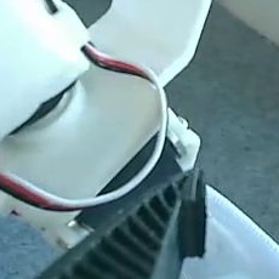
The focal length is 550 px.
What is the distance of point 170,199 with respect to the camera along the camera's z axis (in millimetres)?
120

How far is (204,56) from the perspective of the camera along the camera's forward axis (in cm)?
59.6

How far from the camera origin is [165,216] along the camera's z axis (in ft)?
0.38

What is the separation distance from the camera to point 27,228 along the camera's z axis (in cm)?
43.6

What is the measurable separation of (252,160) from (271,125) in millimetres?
53

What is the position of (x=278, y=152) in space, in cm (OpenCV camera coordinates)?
(12.5, 1.3, 49.0)

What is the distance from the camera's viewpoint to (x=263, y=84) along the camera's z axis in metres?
0.56

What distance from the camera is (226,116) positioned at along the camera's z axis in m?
0.53

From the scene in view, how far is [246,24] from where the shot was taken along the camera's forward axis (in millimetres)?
648

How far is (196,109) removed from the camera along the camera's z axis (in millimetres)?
532

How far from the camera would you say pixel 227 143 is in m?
0.50

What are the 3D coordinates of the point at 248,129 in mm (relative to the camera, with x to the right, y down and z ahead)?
(101, -9, 512)

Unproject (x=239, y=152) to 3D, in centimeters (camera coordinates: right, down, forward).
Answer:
(8.9, 1.2, 49.0)
